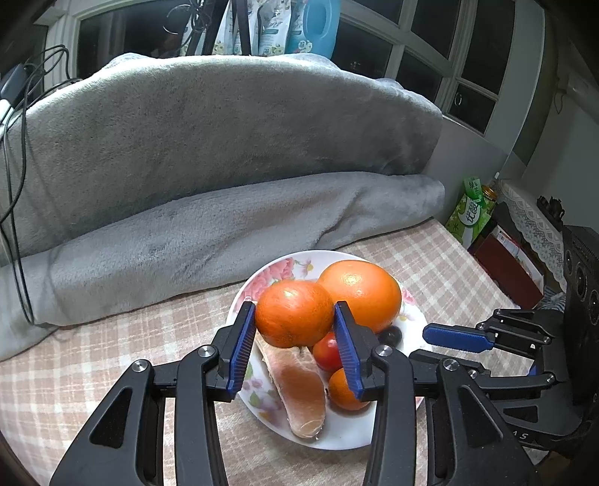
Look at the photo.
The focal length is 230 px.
Prompt: how far is the surface at column 210, row 349 from the surface at column 268, row 434 in real life
Answer in millimeters. Roughly is fine. Just the number.
Response: 118

Prompt: Estimate depth: the surface at column 451, row 103. Answer in millimeters. Roughly is fine. Just the number.
Response: 1266

Prompt: Is the camera more than 280 millimeters away from the surface at column 119, row 264?
Response: nope

Prompt: 200 millimeters — is the surface at column 287, row 425 closer than that to the camera?
Response: yep

Prompt: Length of the straight line joining the surface at column 369, row 414 and the surface at column 451, row 103? Answer in millimeters. Roughly is fine. Just the number.
Response: 2110

Prompt: Along the viewing direction, how far away is the surface at column 268, row 434? Answer in millimeters. Roughly is fine. Just the number.
Response: 133

Prompt: How much distance separates the camera from the surface at column 369, row 414? Answer in millimeters. Roughly is fine. Just the number.
Response: 135

Prompt: Give me the depth of the surface at column 210, row 349. Answer in millimeters. Roughly is fine. Just the number.
Response: 78

